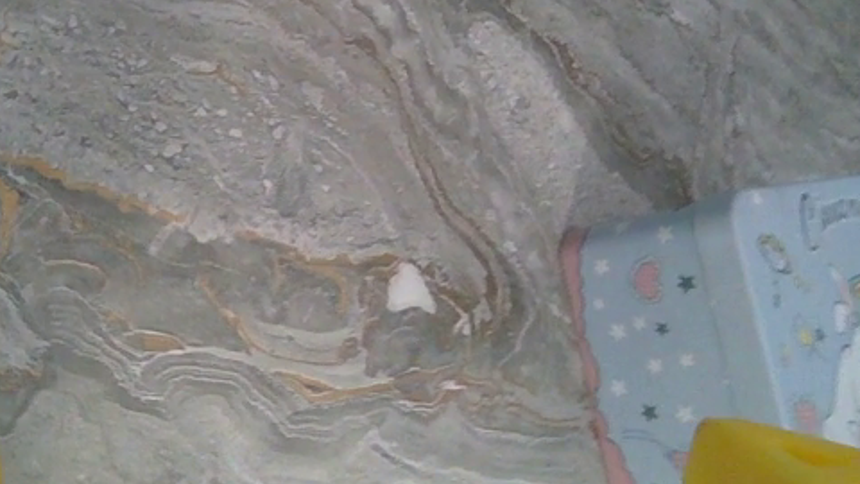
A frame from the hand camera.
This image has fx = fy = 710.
Only counting the approach direction, the pastel blue-and-pink box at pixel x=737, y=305 is forward of the fingertip plane by 0.130 m.
For the fingers to line up with the pastel blue-and-pink box, the hand should shift 0.135 m right.
